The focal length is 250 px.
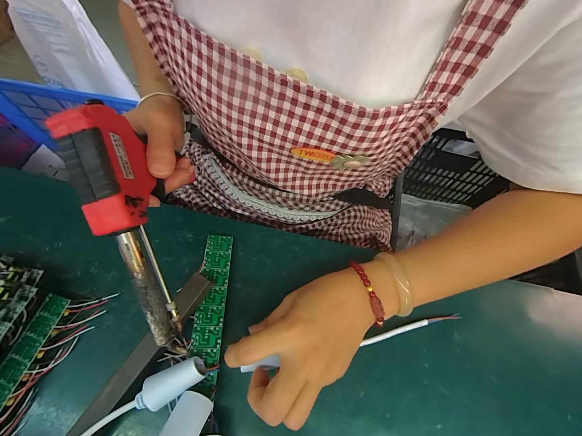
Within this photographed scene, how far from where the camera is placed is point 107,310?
0.837 feet

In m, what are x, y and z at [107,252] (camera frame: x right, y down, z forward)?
(-0.210, 0.040, 0.283)

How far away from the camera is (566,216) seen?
21.5 cm

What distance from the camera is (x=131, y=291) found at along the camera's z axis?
0.875 feet

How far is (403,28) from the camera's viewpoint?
0.496ft

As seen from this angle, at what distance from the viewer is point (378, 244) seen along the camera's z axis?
0.438 m

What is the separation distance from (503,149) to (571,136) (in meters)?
0.048

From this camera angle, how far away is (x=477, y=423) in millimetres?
225

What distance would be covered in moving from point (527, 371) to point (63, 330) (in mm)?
458

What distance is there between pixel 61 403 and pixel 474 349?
398 millimetres

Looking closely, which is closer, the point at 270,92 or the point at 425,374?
the point at 270,92

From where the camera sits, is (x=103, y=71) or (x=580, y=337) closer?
(x=580, y=337)

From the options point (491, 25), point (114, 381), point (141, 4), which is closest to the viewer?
point (491, 25)

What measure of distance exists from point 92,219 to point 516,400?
0.391 meters

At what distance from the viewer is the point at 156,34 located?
0.200m

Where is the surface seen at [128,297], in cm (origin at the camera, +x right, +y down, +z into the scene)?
(-17.4, 8.6, 26.3)

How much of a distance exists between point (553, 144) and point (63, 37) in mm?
1114

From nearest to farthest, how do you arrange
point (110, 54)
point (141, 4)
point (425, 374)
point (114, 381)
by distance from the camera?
point (141, 4)
point (114, 381)
point (425, 374)
point (110, 54)

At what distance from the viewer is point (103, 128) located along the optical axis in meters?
0.164

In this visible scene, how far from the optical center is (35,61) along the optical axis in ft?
2.888

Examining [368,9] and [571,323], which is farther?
[571,323]

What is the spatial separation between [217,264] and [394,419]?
8.83 inches

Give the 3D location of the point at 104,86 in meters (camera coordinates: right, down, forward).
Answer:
(-0.612, -0.432, 0.807)
